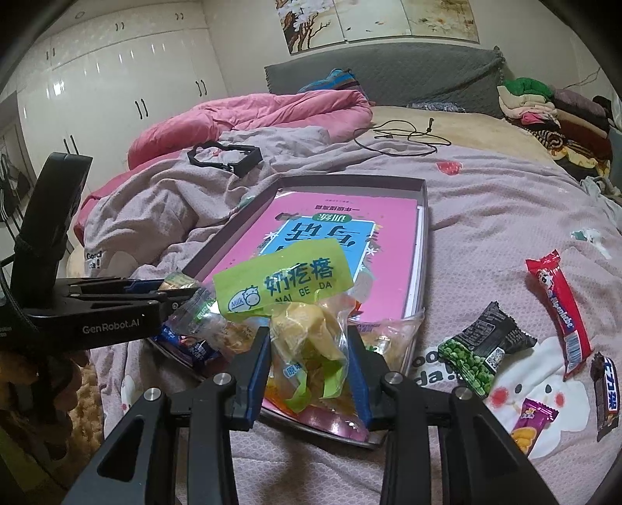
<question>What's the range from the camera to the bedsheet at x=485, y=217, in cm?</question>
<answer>23.5 cm</answer>
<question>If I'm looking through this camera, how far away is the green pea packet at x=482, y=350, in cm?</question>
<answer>11.3 cm</answer>
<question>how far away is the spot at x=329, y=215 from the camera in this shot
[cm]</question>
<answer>29.8 cm</answer>
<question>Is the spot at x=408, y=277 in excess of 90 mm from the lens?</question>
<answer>yes</answer>
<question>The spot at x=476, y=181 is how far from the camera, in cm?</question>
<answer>30.5 cm</answer>
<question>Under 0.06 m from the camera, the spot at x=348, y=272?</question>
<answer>no</answer>
